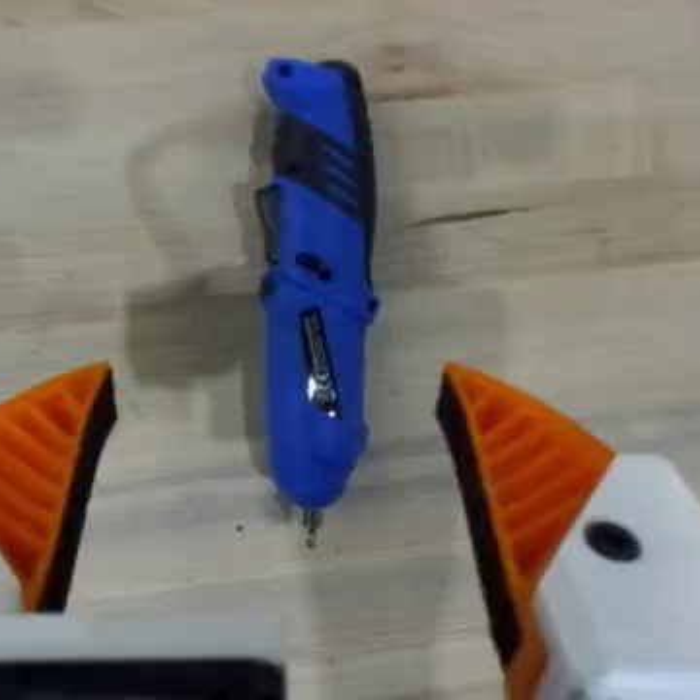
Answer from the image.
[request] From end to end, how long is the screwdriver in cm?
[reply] approx. 20.3 centimeters
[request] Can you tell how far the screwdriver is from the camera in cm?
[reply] approx. 31.6 centimeters
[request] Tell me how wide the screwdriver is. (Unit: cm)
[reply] approx. 5.2 centimeters
